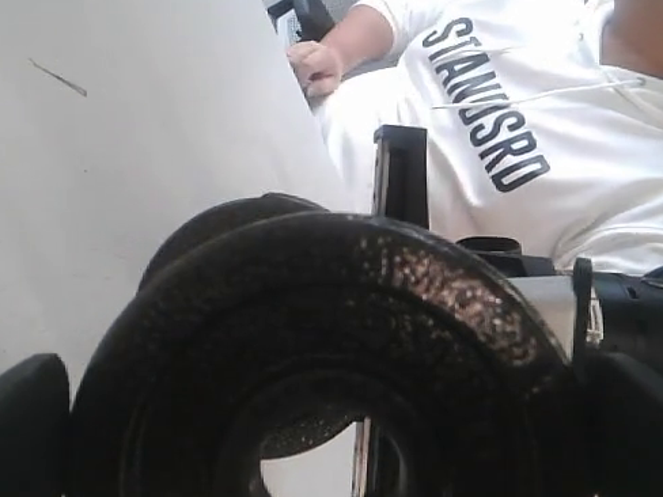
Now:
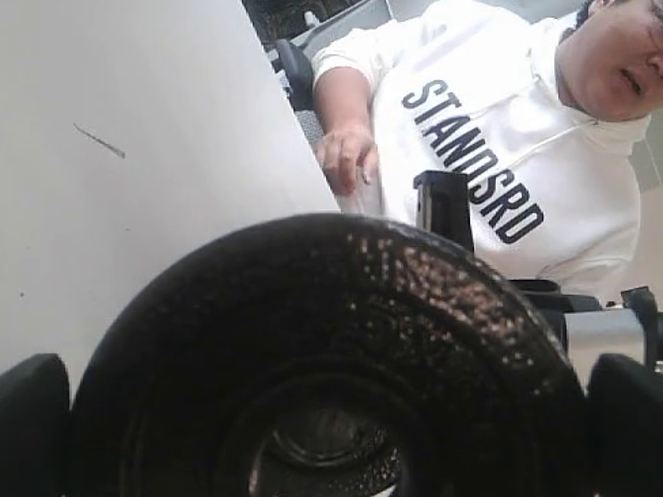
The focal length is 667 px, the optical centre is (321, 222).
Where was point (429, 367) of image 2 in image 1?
moved
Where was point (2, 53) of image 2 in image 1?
out of view
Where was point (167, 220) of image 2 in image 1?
[134, 165]
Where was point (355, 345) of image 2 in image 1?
moved
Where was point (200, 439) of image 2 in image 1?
moved
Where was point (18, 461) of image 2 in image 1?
on the gripper
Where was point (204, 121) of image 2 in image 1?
[183, 62]
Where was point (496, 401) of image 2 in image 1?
moved
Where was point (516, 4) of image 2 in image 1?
out of view
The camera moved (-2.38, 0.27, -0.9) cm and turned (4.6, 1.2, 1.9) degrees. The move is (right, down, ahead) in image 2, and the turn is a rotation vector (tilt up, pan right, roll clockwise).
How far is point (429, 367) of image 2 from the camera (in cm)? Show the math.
In image 1: it moved, so can't triangulate
Depth ≈ 10.9 cm
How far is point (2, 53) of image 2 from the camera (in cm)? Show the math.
In image 1: out of view, so can't triangulate
Depth ≈ 29.7 cm
